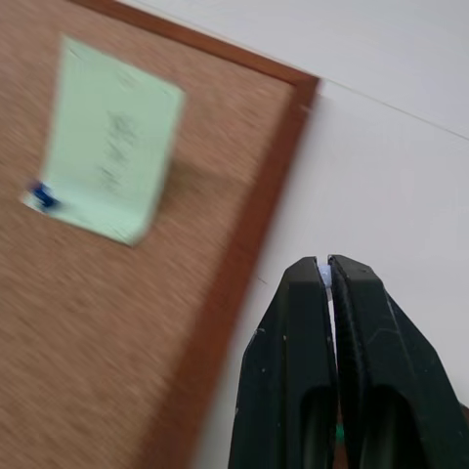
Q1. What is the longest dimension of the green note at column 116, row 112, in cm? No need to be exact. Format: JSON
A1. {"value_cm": 7}

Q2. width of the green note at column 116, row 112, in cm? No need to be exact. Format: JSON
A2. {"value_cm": 5}

